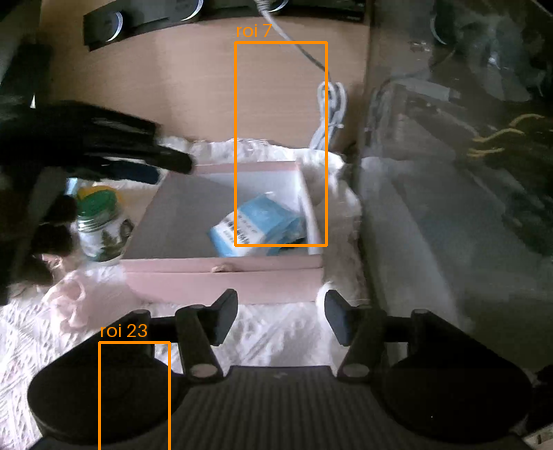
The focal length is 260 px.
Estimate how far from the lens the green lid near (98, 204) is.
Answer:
261 mm.
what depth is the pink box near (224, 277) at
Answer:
227 mm.
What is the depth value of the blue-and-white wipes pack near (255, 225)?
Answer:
281 mm.
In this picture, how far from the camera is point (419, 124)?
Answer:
201 mm.
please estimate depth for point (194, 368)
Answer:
56 mm.
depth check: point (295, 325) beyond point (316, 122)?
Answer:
Nope.
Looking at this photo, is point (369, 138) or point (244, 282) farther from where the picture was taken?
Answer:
Point (369, 138).
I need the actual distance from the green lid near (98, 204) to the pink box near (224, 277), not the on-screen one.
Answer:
194 mm.
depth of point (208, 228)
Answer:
335 mm.
